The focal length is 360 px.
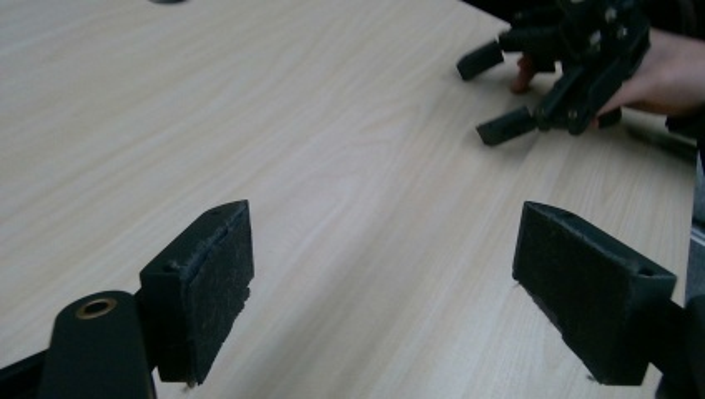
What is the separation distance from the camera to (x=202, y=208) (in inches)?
9.05

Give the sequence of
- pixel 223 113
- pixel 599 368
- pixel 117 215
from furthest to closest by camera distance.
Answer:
pixel 223 113, pixel 117 215, pixel 599 368

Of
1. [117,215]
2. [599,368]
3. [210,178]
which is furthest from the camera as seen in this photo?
[210,178]

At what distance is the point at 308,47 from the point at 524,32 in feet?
0.643

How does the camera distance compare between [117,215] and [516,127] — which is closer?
[117,215]

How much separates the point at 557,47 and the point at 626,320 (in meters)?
0.292

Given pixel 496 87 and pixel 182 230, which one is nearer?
pixel 182 230

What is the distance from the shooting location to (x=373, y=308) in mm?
210

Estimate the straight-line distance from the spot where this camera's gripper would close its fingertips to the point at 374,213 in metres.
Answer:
0.136

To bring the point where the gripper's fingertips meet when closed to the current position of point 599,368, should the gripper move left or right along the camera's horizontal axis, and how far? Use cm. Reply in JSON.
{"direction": "right", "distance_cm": 3.8}

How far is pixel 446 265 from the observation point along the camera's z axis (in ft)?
0.766

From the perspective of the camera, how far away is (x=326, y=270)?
0.219 meters

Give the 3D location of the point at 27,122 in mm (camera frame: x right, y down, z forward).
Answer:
(-224, -53, 247)

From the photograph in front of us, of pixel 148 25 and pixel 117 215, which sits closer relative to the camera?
pixel 117 215

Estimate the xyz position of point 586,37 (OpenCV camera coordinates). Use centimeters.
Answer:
(17.2, -11.8, 26.1)

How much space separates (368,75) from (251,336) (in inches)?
9.83

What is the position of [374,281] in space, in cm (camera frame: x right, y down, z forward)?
(1.5, 5.1, 21.9)

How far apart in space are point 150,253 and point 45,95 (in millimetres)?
163

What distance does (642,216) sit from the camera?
0.940 ft

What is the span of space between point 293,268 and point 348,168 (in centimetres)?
8.8

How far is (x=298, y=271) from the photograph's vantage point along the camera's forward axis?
0.707 ft

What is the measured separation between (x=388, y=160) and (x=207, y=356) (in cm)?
22.5

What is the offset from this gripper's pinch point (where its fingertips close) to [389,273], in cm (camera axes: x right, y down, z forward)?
(1.4, 4.0, 11.2)

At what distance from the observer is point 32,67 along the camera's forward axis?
0.277m

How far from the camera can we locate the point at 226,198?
0.237 m

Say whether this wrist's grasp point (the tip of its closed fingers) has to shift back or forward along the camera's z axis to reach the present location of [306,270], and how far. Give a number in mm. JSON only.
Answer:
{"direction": "forward", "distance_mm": 104}

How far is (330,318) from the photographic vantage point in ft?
0.665
